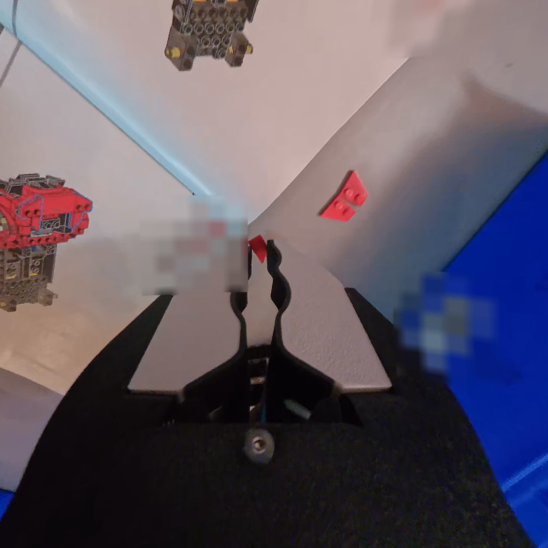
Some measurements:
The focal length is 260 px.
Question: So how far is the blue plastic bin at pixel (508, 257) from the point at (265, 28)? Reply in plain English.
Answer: roughly 172 mm

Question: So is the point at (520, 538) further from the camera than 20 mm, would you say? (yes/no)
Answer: yes

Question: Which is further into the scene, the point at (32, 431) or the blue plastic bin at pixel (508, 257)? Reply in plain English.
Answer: Probably the point at (32, 431).

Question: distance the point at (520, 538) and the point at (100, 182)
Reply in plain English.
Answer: It comes to 180 mm.

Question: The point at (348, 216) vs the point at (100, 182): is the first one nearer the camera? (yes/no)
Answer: no

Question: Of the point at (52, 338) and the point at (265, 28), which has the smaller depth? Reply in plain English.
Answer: I'd say the point at (265, 28).

